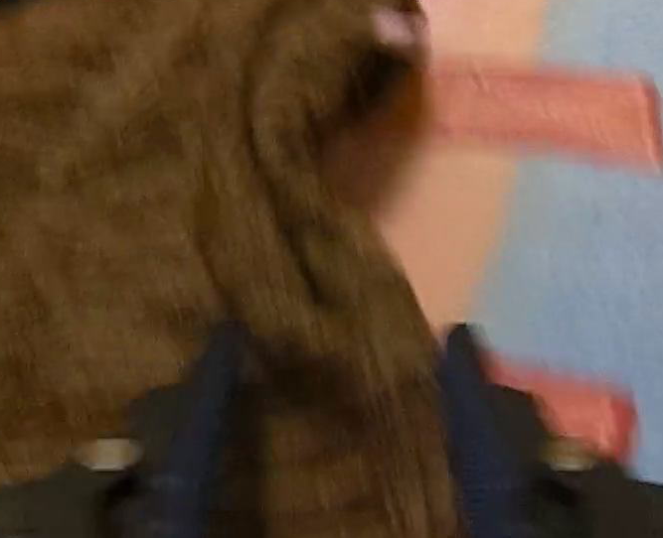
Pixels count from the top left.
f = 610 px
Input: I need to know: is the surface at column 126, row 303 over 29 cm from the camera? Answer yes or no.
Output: No.
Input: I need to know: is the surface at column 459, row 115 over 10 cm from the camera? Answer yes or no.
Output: Yes.
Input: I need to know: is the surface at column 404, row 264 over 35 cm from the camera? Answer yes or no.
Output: No.
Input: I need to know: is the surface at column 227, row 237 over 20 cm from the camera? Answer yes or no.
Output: No.
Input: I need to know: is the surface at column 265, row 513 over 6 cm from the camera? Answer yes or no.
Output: Yes.
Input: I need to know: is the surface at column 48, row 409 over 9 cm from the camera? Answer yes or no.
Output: Yes.
